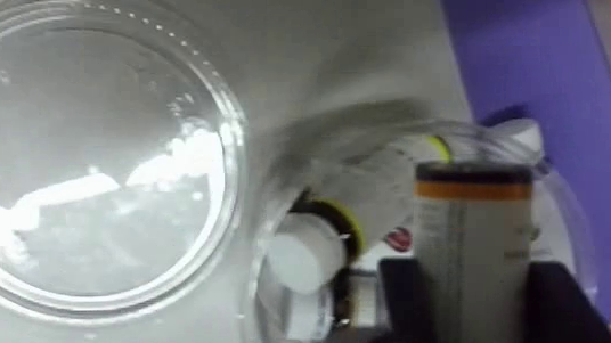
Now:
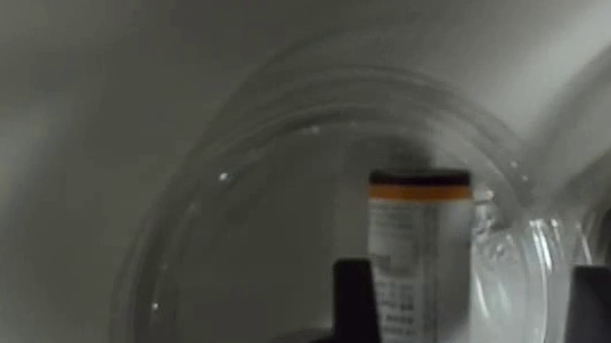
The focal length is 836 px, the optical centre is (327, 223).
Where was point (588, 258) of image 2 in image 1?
[268, 185]
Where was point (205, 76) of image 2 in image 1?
out of view
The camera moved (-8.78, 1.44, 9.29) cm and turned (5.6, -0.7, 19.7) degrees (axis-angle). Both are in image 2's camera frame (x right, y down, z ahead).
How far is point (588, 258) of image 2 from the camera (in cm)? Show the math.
Same point in image 1: (268, 185)
Lens distortion: small
With the camera's turn undone = (268, 185) rotated by (-5.6, 0.7, -19.7) degrees = (283, 286)
Disparity in x = 283 - 588 = -305 px
Pixels from centre = 283 - 327 = -44 px
Depth = (focal length * move right - pixels from centre * move ahead) / disparity = (836 * (-8.78) - (-44) * 9.29) / (-305) = (-7340.08 - (-408.76)) / (-305) = -6931.32 / (-305) = 22.7 cm
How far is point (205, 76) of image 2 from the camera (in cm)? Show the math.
Same point in image 1: out of view, so can't triangulate
Depth ≈ 19.9 cm
